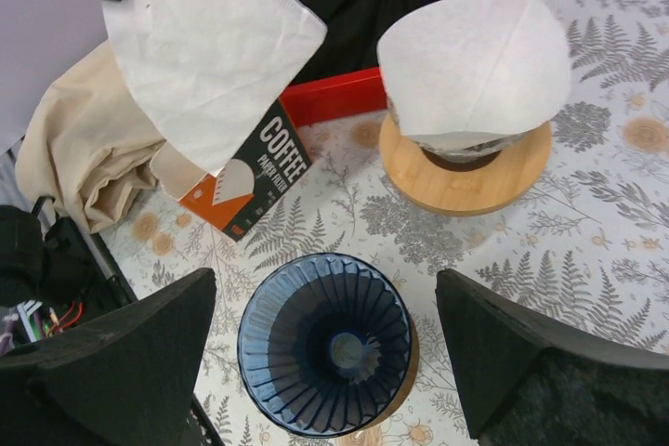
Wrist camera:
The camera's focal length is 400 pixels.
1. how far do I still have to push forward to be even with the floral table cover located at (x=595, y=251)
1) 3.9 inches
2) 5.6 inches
2
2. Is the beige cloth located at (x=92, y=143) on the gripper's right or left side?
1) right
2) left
2
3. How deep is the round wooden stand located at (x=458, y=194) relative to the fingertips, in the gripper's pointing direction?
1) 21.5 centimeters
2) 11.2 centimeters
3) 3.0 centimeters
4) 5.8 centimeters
2
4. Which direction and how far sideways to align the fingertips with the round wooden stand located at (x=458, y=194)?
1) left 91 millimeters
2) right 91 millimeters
2
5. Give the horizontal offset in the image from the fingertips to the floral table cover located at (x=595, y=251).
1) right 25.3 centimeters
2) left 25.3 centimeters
1
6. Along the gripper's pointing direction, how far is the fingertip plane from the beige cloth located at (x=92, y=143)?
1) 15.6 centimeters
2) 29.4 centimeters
2
